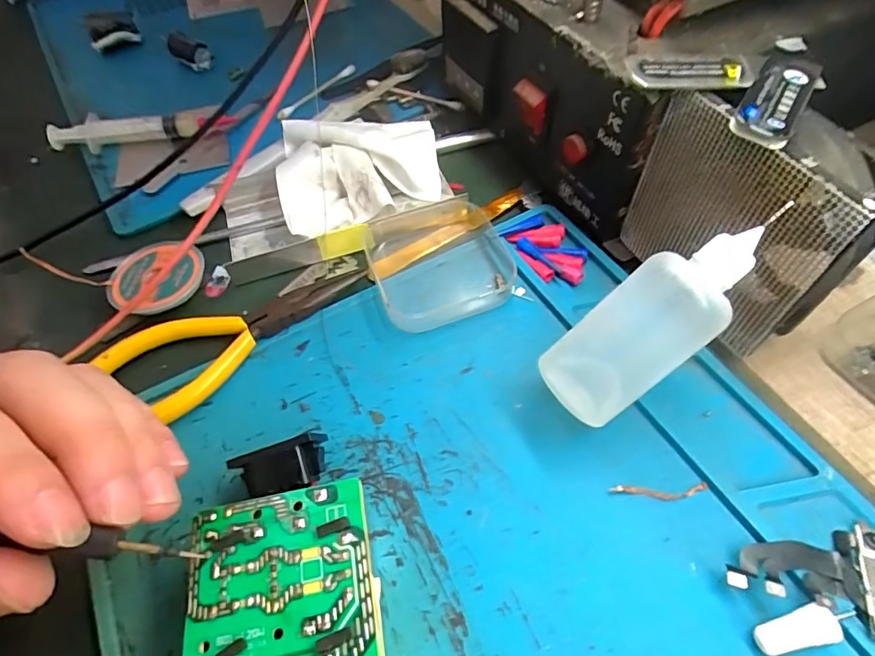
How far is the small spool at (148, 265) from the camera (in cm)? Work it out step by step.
Edge pixels: (106, 296), (204, 260)
Physical size ≈ 5.2 cm
Size in pixels = sqrt((204 - 106)^2 + (296 - 260)^2) = 104 px
Focal length ≈ 520 px
Distance from the camera = focal length * physical size / size in pixels = 520 * 5.2 / 104 = 26.0 cm
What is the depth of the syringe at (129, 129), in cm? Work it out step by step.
Edge pixels: (47, 141), (237, 118)
Physical size ≈ 12.1 cm
Size in pixels = sqrt((237 - 47)^2 + (141 - 118)^2) = 191 px
Distance from the camera = focal length * physical size / size in pixels = 520 * 12.1 / 191 = 32.9 cm
